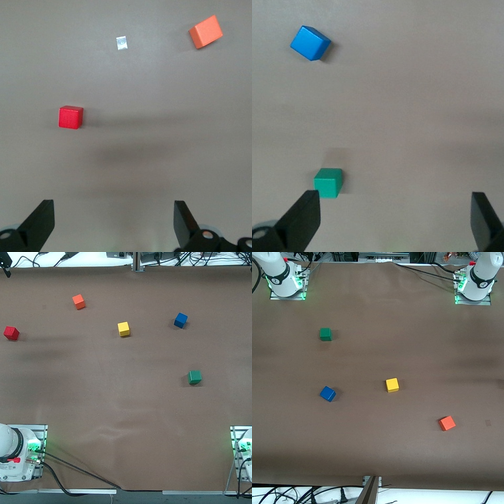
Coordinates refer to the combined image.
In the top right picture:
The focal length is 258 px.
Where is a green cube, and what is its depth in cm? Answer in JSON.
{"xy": [328, 182], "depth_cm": 57.0}
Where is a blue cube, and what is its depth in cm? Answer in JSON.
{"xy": [310, 43], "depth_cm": 49.4}
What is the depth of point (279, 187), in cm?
61.9
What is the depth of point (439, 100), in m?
0.578
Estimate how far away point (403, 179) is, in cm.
62.3
